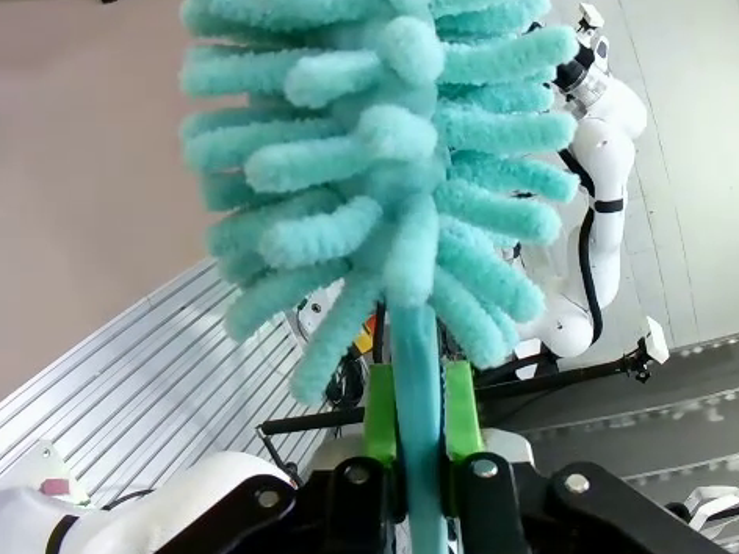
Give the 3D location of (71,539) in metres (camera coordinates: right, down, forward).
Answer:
(-0.275, 0.237, 0.430)

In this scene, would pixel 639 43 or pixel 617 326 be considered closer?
pixel 639 43

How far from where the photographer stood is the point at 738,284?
359.6 centimetres

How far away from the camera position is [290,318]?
1.17 m

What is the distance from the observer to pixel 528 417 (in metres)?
3.93

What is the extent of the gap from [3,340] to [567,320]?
3.191 feet

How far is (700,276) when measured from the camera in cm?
368.0

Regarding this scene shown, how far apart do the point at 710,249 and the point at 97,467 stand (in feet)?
13.28

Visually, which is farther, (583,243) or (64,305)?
(583,243)

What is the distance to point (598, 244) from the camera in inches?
39.89

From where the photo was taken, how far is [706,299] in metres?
3.73

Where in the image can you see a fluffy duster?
(376, 82)

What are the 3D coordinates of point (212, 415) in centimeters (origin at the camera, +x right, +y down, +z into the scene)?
(-26.8, 23.3, 91.9)

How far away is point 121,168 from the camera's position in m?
0.68

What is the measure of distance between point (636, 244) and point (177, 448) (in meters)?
3.70

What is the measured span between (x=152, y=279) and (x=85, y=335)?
5.30 inches

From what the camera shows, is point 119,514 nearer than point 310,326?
Yes

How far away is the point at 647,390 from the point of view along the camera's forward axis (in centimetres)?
369.0
